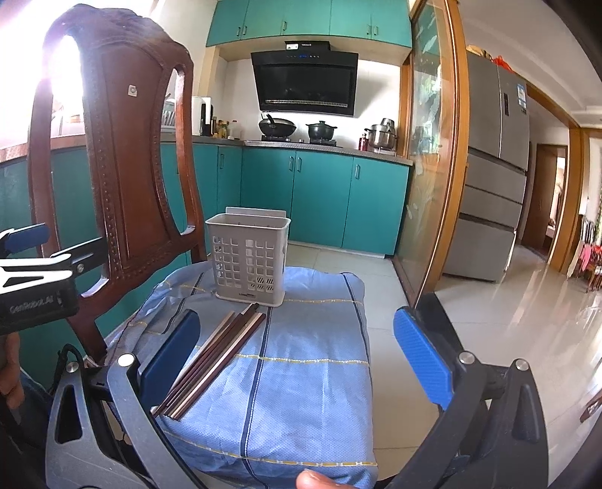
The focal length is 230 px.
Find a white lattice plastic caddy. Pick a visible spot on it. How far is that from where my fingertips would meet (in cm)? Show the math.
Where the fingertips would meet: pixel (301, 308), depth ≈ 12.9 cm
White lattice plastic caddy: pixel (249, 240), depth ≈ 36.9 cm
Ahead = object depth − fingertip depth = 36.9 − 12.9 = 24.0 cm
Right of the fingertips ≈ -8.1 cm
Down from the fingertips ≈ -4.3 cm
Straight-line distance = √(ahead² + right² + down²) = √(24.0² + (-8.1)² + (-4.3)²) = 25.7 cm
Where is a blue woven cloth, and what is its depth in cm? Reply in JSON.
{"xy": [289, 406], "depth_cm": 21.9}
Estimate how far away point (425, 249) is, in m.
1.095
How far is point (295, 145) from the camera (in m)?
1.525
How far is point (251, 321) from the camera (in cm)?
35.9
